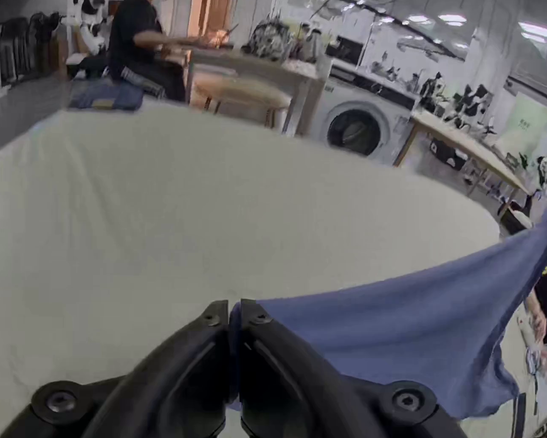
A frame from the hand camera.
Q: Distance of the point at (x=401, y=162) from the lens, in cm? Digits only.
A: 158
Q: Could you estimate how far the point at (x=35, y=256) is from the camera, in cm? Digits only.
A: 27
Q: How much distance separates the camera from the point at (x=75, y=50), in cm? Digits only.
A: 260
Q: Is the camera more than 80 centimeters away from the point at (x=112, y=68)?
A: yes
